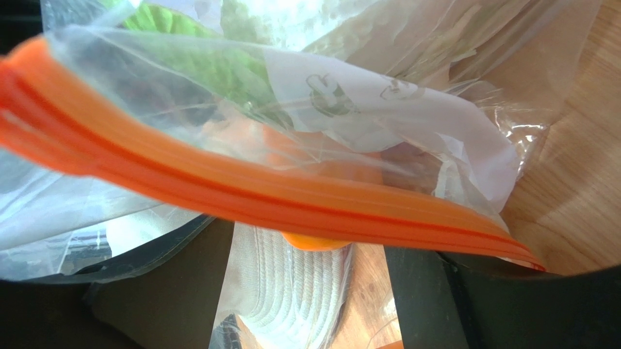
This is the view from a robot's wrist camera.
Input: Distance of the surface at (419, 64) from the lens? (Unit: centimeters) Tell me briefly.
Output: The depth of the surface at (419, 64) is 13.2 cm.
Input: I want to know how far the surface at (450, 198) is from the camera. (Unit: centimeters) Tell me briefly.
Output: The surface at (450, 198) is at a depth of 12.6 cm.
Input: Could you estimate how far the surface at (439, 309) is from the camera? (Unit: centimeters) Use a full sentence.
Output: The camera sees the surface at (439, 309) at a depth of 8.3 cm.
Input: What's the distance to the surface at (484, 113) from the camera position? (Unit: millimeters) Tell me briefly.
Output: The surface at (484, 113) is at a depth of 128 mm.
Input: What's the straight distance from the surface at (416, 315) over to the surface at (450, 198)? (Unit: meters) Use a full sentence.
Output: In the real scene, the surface at (416, 315) and the surface at (450, 198) are separated by 0.049 m, point to point.
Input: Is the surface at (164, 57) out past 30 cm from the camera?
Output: no
